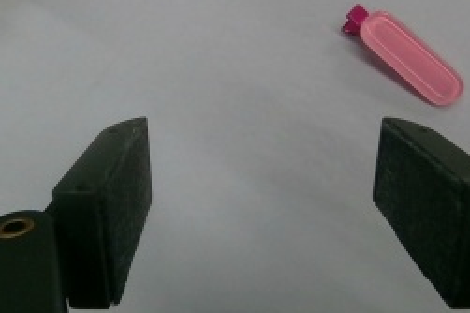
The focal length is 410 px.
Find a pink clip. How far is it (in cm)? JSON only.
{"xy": [394, 42], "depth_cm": 16.0}
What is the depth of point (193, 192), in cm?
15.7
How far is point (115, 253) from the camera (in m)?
0.07
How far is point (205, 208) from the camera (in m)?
0.15
